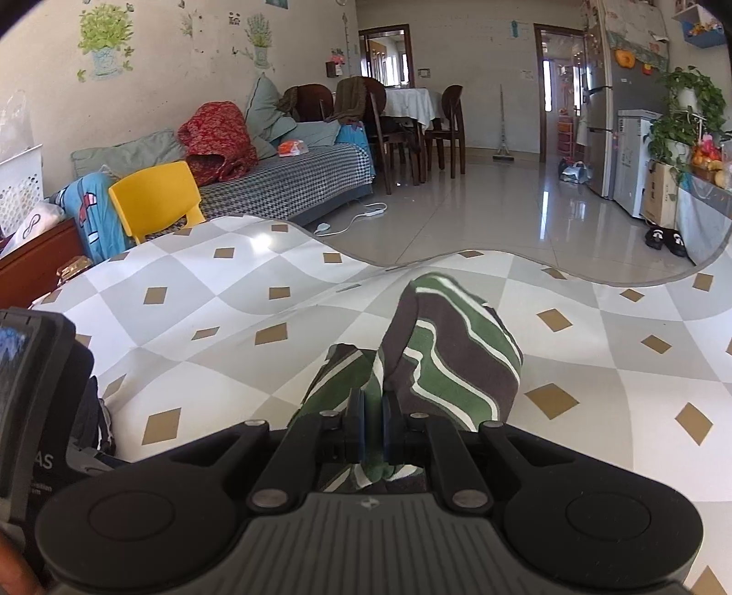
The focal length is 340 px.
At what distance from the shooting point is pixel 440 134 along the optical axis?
2523 millimetres

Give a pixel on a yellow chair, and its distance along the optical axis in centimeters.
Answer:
(158, 197), 76.1 centimeters

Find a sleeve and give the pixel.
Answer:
(451, 348)

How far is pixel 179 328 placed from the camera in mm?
547

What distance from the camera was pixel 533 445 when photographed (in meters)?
0.07

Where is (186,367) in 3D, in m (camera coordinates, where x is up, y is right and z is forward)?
(-0.062, -0.230, 0.386)

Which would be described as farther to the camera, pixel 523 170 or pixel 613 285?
pixel 523 170

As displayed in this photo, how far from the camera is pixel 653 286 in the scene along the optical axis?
1.680ft

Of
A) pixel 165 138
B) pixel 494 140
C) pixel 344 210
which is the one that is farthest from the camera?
pixel 494 140

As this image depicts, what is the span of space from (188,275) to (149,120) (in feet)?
4.17

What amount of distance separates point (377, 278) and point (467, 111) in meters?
4.35

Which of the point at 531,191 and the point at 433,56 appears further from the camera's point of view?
the point at 433,56

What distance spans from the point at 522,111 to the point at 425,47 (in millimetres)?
1557

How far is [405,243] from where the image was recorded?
4.691ft

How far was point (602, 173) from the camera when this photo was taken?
2.09 m

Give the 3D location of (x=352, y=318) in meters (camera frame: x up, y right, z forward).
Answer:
(0.000, -0.022, 0.464)

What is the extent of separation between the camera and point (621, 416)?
0.819 ft

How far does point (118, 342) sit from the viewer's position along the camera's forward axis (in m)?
0.49

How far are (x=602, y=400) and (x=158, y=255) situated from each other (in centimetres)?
82.4
